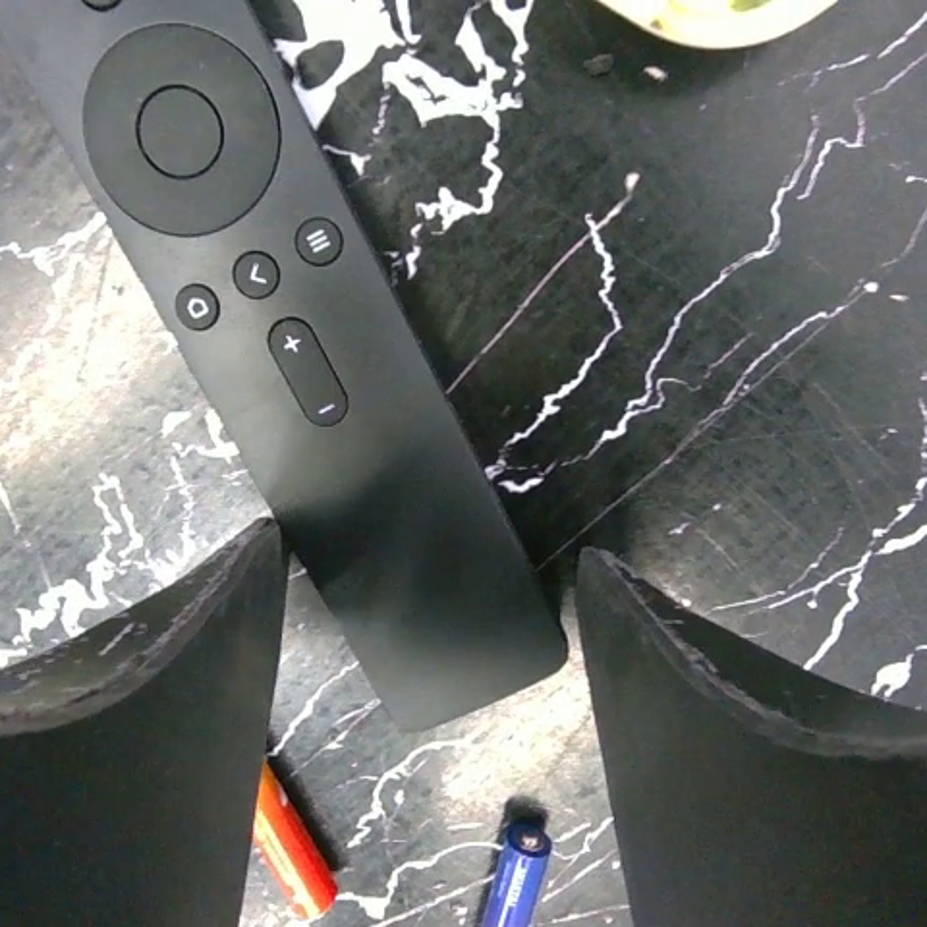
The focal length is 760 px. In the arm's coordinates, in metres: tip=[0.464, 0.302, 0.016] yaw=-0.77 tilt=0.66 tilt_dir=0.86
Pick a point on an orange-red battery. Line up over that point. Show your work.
Orange-red battery: at (284, 841)
Going straight down, the gripper lands at: (435, 570)
Error right in the image ≈ -0.034 m
Error up in the image ≈ -0.063 m
Image right, in the arm's axes = (cos(yaw), sin(yaw)) = (cos(-0.77), sin(-0.77)) = (0.718, -0.696)
Image up, in the arm's axes = (-sin(yaw), cos(yaw)) = (0.696, 0.718)
Move = error right × image right + error up × image up = -0.034 × (0.718, -0.696) + (-0.063) × (0.696, 0.718) = (-0.068, -0.022) m
New position = tip + move = (0.464, 0.302) + (-0.068, -0.022) = (0.396, 0.280) m
Length of the move = √((-0.068)² + (-0.022)²) = 0.071 m
Lined up before moving (within 0.02 m)? 0.071 ≥ 0.02, so no
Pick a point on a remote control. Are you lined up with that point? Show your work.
Remote control: at (172, 107)
Going straight down, the gripper lands at: (435, 570)
Error right in the image ≈ -0.040 m
Error up in the image ≈ 0.082 m
Image right, in the arm's axes = (cos(yaw), sin(yaw)) = (cos(-0.77), sin(-0.77)) = (0.718, -0.696)
Image up, in the arm's axes = (-sin(yaw), cos(yaw)) = (0.696, 0.718)
Move = error right × image right + error up × image up = -0.040 × (0.718, -0.696) + 0.082 × (0.696, 0.718) = (0.028, 0.087) m
New position = tip + move = (0.464, 0.302) + (0.028, 0.087) = (0.492, 0.389) m
Length of the move = √(0.028² + 0.087²) = 0.091 m
Lined up (within 0.02 m)? 0.091 ≥ 0.02, so no
